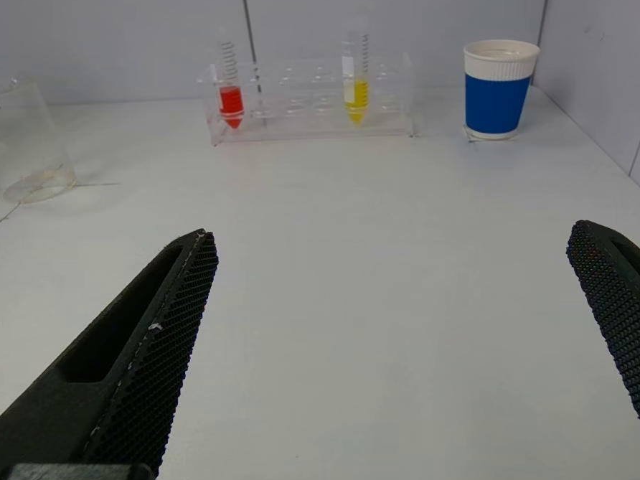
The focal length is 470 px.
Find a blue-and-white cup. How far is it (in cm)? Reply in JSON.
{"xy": [501, 60], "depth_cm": 46.3}
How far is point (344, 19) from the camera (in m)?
0.63
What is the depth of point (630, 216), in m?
0.39
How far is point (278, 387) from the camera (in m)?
0.27
